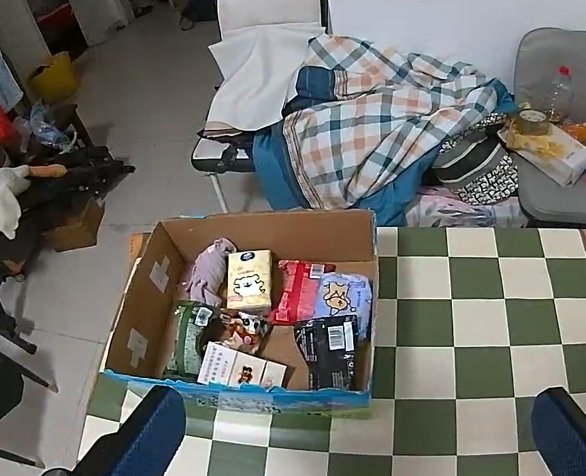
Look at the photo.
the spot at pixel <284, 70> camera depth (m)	1.32
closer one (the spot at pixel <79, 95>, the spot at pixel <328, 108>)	spot at pixel <328, 108>
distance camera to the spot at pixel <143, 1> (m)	4.33
